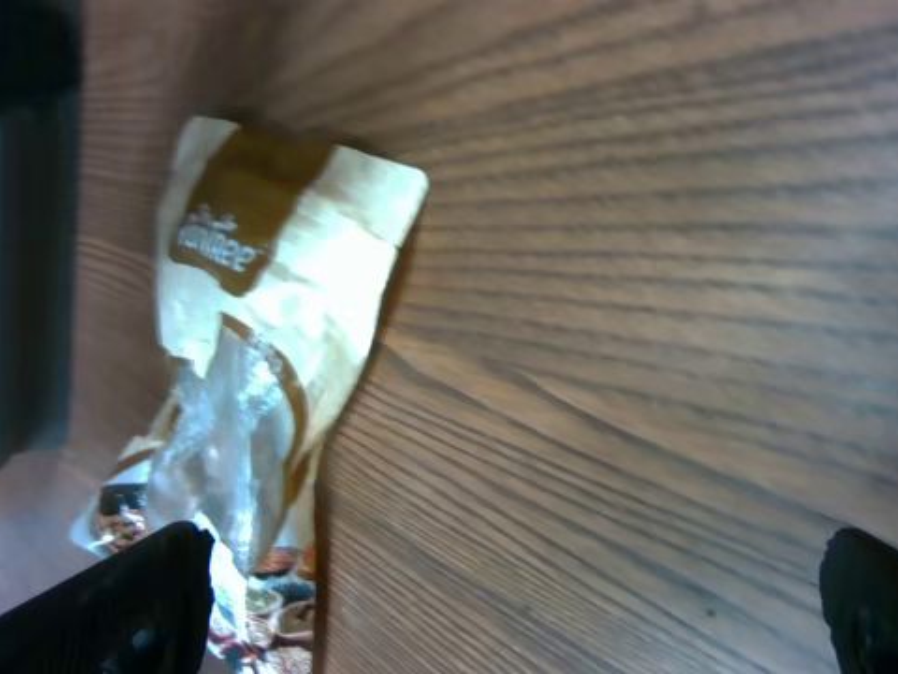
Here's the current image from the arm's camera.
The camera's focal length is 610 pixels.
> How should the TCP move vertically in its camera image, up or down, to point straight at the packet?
up
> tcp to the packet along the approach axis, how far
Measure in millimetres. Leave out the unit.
142
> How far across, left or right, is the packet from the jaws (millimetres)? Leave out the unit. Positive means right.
-89
